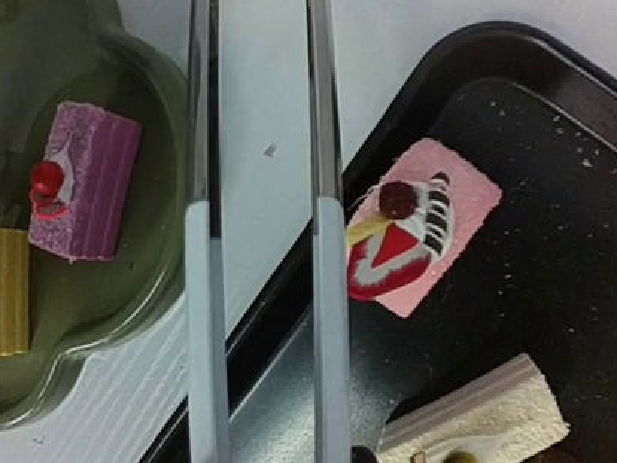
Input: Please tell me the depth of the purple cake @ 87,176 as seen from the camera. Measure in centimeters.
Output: 19.8 centimeters
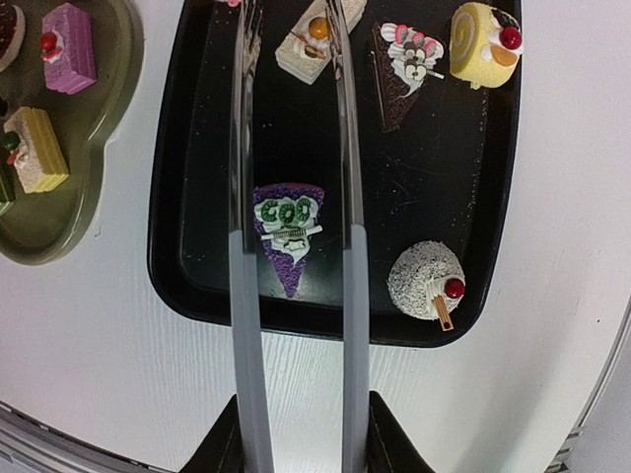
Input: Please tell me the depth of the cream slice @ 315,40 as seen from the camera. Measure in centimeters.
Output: 17.4 centimeters
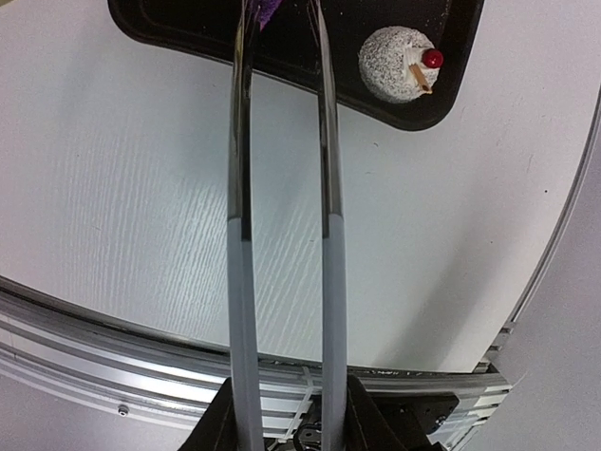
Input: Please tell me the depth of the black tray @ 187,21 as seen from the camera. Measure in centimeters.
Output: 17.2 centimeters
